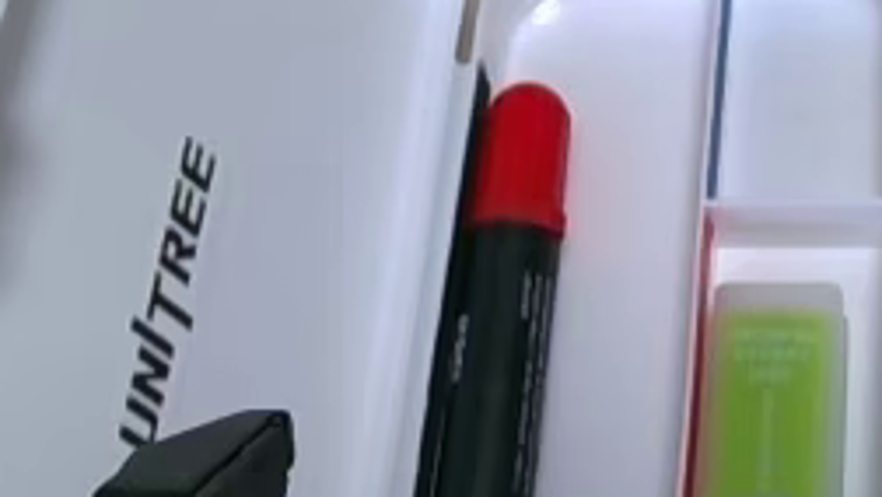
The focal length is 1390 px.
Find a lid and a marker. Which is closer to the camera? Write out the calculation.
Lid: pixel (194, 222), depth ≈ 22.8 cm
Marker: pixel (512, 222), depth ≈ 25.6 cm
Comparison: 22.8 < 25.6
Answer: lid
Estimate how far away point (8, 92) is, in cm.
20.3
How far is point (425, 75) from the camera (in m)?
0.271
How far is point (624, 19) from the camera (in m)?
0.280
